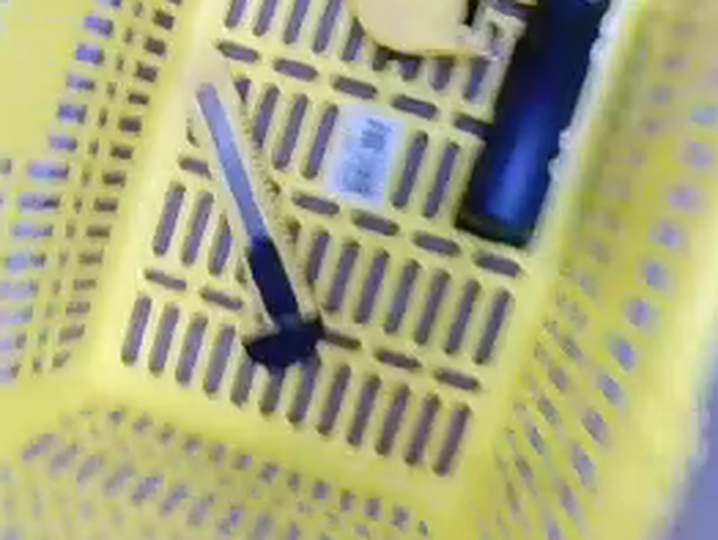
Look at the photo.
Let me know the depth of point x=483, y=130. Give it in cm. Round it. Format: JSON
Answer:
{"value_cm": 43}
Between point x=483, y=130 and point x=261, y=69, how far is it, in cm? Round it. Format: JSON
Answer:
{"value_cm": 10}
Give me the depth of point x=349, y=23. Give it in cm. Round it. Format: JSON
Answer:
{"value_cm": 43}
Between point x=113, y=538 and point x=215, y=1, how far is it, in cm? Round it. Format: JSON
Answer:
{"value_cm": 24}
